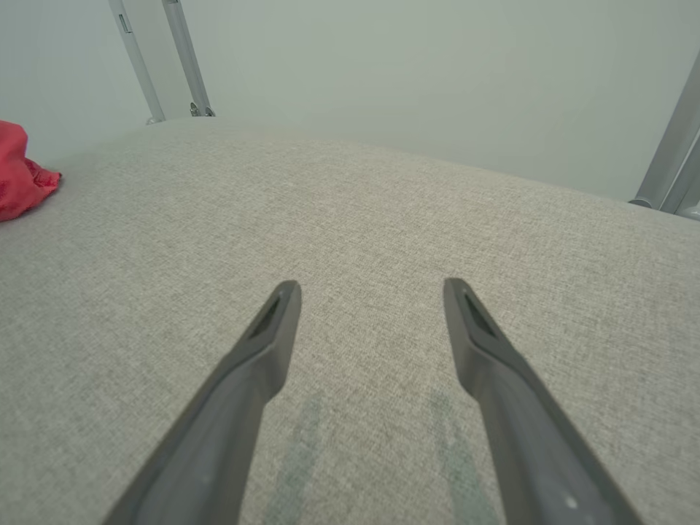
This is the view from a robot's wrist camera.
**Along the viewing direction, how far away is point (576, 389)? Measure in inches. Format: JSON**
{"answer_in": 5.2}

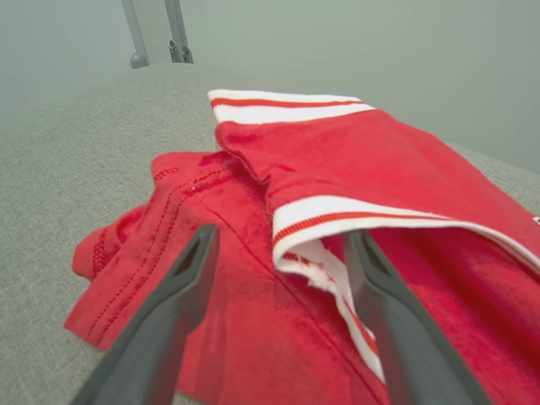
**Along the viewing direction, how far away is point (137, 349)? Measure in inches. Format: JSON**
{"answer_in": 2.6}

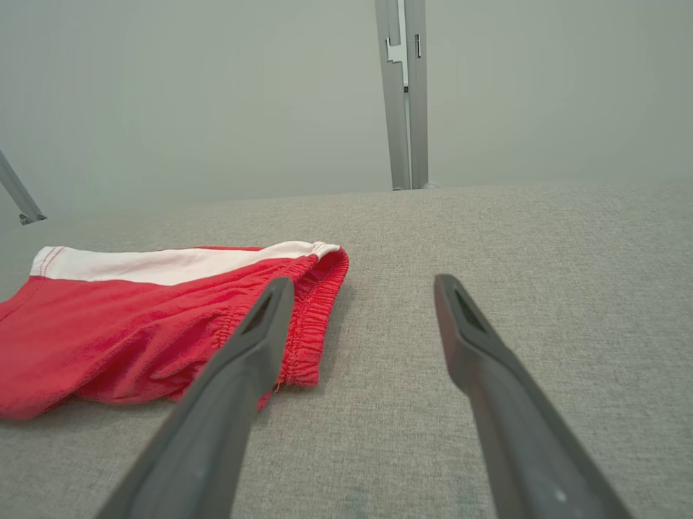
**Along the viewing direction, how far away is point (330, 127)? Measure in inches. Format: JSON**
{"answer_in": 27.0}

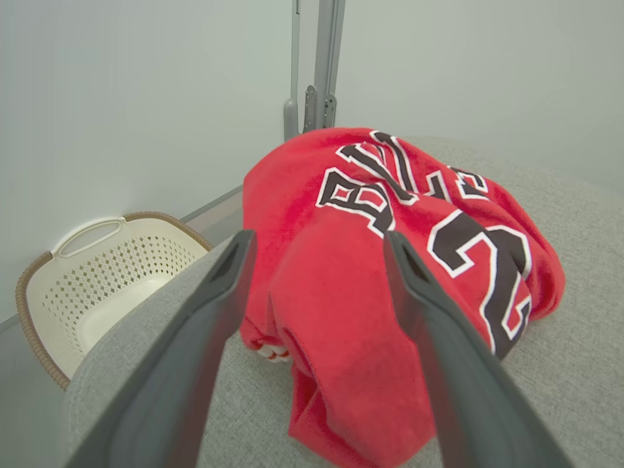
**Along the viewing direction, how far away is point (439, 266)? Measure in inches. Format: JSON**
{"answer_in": 5.5}

